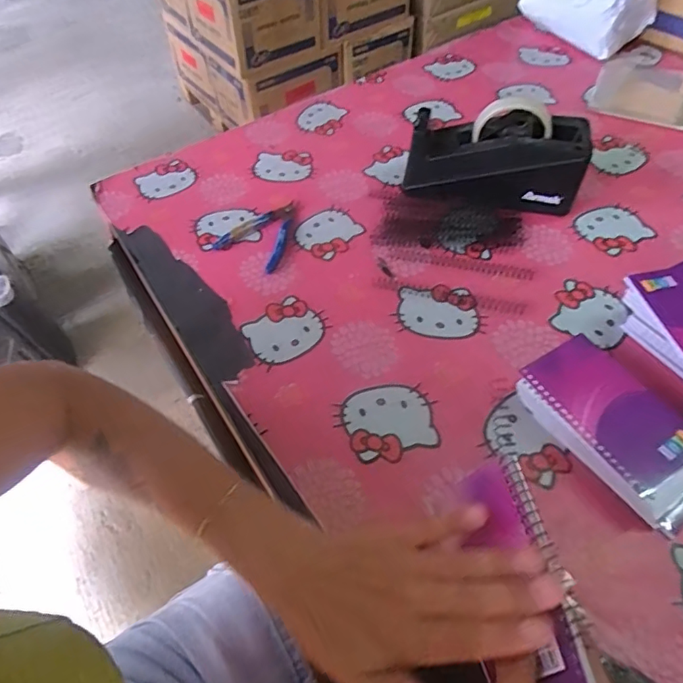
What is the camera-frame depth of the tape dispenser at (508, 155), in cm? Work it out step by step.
Edges: (411, 139), (589, 165)
Real span parallel to the image plane ≈ 21.2 cm
Span in pixels = √((589 − 411)² + (165 − 139)²) = 180 px
Focal length ≈ 530 px
Depth = focal length × real span ÷ span in pixels = 530 × 21.2 ÷ 180 = 62.4 cm
